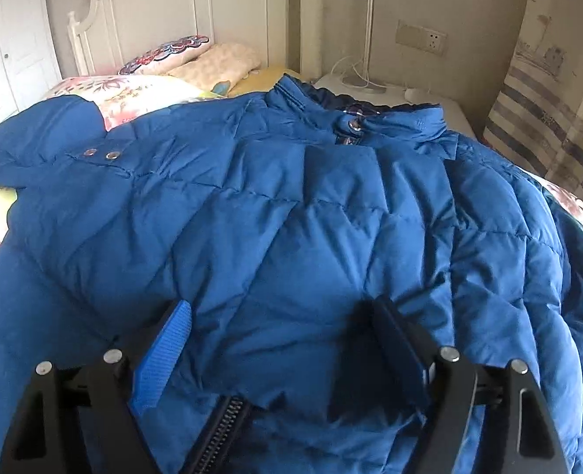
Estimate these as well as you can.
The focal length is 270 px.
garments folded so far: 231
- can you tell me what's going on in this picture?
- two black grippers are at a blue puffer jacket spread out in front of the camera, with colorful fabrics and a wall socket in the background.
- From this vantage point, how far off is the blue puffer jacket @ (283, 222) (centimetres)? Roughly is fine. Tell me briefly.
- Depth: 14 cm.
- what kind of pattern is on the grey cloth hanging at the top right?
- dark stripes
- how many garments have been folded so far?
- 231 garments
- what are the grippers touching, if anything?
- they look to be gripping the lower part of the blue puffer jacket.
